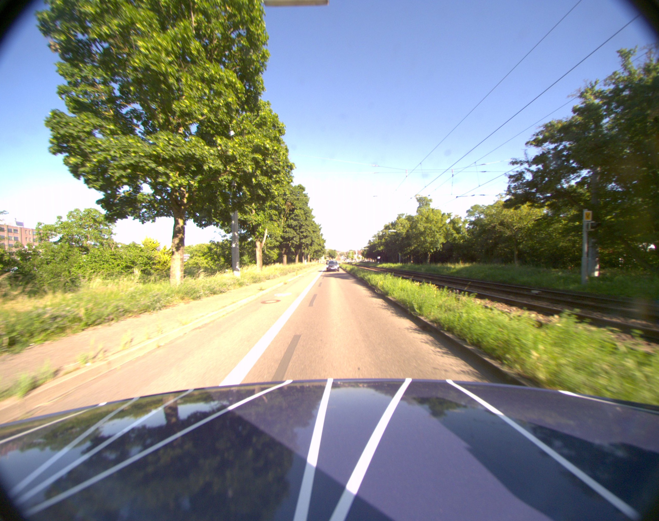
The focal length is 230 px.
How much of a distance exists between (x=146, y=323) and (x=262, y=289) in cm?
612

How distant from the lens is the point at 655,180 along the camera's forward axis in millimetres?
12013

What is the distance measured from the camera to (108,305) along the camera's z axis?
6.25 metres

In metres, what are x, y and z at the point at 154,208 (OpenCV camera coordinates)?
(-8.47, -2.60, 11.10)

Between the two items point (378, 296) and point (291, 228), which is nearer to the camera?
point (378, 296)

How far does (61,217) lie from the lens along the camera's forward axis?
107ft

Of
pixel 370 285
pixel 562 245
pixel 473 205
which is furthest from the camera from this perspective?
pixel 473 205

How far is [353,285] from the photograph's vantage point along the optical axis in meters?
14.7

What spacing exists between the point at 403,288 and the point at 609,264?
88.7ft

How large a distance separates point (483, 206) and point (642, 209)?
39.0 meters

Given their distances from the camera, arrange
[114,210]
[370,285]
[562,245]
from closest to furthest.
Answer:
1. [114,210]
2. [370,285]
3. [562,245]

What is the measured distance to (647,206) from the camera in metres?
12.5

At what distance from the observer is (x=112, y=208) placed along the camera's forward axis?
930 cm

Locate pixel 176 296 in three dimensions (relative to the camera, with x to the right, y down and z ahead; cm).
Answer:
(-570, 123, 855)

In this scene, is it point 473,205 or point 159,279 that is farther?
point 473,205

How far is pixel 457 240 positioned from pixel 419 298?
127 ft

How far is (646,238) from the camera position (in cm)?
1172

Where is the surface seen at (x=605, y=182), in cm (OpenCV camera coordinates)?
(1718, -500, 1445)

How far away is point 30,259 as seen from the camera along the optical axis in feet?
90.6

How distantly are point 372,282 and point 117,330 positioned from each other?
34.1 ft

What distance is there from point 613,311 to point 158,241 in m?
46.3

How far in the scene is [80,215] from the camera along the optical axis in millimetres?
33097

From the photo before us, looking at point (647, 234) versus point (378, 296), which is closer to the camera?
point (378, 296)
